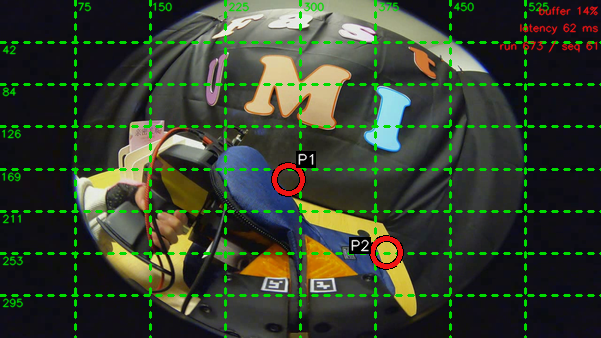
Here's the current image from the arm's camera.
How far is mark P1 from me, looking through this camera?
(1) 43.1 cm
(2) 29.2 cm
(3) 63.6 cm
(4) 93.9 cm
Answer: (3)
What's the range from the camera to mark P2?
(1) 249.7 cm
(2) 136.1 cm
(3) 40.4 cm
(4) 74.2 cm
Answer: (3)
